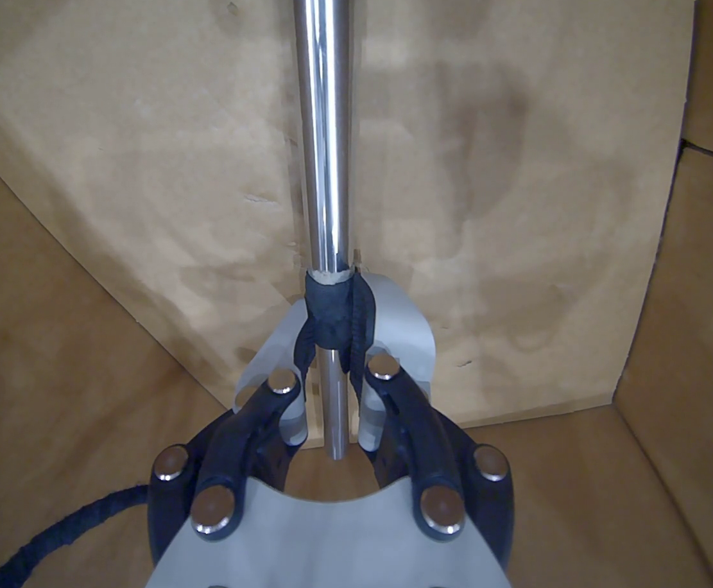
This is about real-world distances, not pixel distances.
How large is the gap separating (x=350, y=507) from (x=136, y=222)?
137 mm

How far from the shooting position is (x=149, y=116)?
4.07 inches

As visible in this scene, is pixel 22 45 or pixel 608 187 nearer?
pixel 22 45

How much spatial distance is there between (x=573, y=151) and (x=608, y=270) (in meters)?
0.07

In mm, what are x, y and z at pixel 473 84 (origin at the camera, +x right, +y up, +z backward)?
(40, 71, -102)

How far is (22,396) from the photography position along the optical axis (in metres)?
0.11

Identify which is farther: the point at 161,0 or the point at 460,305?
the point at 460,305

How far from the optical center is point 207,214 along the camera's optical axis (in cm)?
12.8

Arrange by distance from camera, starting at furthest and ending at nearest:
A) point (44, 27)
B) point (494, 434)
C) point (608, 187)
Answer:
1. point (494, 434)
2. point (608, 187)
3. point (44, 27)

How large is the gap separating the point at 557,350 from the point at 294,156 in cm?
17.4

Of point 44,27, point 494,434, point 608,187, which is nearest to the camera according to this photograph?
point 44,27

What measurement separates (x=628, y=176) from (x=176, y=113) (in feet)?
0.58

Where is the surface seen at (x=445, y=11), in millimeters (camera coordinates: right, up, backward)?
(28, 87, -89)

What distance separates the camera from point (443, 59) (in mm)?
98

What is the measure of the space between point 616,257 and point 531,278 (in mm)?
40

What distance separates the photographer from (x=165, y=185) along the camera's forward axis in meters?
0.12

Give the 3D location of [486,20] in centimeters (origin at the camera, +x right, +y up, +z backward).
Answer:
(4.1, 8.5, -9.1)

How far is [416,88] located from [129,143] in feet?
0.35

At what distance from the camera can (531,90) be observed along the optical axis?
0.10 meters

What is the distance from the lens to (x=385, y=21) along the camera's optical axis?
91 mm

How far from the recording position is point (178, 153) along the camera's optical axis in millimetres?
112

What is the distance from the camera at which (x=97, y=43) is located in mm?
88
